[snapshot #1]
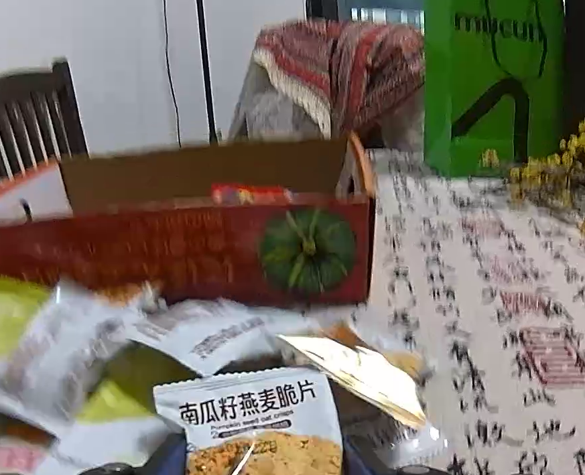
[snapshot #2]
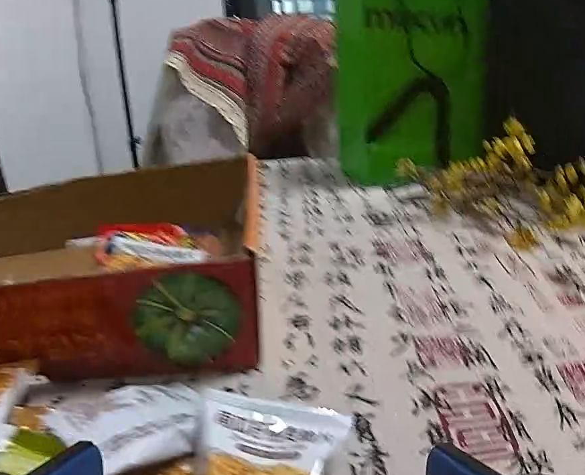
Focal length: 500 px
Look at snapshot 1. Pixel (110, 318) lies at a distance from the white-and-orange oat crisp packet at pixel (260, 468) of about 14.1 cm.
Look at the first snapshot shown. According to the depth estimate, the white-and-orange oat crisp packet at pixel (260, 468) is 12.4 cm from the camera.
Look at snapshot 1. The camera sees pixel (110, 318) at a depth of 23.5 cm.
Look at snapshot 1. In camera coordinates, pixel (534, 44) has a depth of 53.7 cm.
